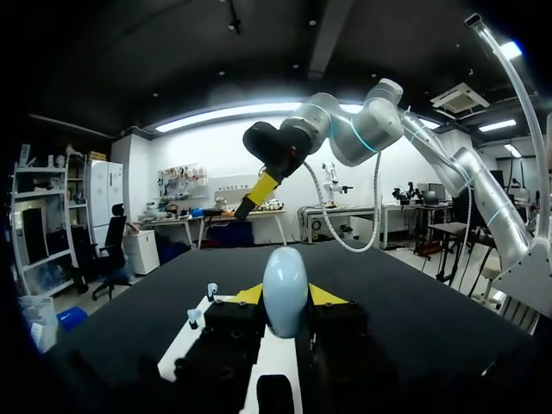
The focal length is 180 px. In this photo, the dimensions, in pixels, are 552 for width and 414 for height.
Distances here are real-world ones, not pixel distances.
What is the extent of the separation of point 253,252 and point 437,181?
4.349 m

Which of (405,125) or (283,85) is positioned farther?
(283,85)

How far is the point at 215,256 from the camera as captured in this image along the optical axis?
0.576 m

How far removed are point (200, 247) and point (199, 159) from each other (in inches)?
64.21

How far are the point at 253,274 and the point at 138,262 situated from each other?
2.631 meters

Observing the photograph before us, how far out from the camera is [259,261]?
0.510 metres

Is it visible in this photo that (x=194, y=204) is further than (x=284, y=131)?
Yes

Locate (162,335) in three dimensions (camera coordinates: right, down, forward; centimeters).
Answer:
(-18.5, 17.4, 17.6)

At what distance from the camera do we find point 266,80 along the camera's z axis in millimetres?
2453

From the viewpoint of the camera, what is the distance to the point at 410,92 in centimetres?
242.7

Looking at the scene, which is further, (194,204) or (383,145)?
(194,204)

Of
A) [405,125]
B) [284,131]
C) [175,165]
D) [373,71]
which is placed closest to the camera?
[284,131]

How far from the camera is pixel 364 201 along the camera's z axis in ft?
9.854

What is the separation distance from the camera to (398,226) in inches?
121.64

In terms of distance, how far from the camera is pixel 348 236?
9.705 feet

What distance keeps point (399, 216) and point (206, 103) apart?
13.458 ft

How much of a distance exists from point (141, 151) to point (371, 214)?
444.9cm

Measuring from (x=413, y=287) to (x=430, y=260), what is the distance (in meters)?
2.454

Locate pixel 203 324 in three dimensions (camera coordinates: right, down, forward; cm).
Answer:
(-12.4, 15.6, 20.9)

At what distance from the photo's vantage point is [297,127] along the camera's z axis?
1.062ft

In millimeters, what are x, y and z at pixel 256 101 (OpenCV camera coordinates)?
(-512, -1853, 2459)

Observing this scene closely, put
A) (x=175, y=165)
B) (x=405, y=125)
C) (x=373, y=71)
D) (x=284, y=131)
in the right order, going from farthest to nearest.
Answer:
1. (x=175, y=165)
2. (x=373, y=71)
3. (x=405, y=125)
4. (x=284, y=131)

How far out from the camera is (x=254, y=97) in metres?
2.503
